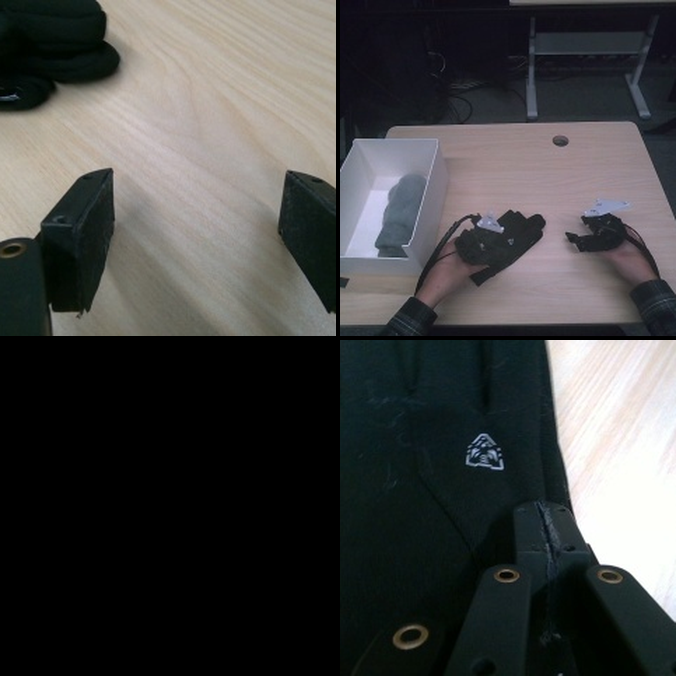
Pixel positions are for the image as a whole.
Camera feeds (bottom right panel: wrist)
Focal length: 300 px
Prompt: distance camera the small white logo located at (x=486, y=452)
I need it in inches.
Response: That's 4.6 inches.

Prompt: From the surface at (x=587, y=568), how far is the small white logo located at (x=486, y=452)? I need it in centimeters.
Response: The distance is about 6.0 centimeters.

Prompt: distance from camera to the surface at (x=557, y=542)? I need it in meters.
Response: 0.084 meters from the camera.

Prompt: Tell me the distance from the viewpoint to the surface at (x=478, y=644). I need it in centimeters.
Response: 5.2 centimeters, roughly.

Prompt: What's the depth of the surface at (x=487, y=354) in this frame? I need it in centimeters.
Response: Roughly 14.1 centimeters from the viewpoint.

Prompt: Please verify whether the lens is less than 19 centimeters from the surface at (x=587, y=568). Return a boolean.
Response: True

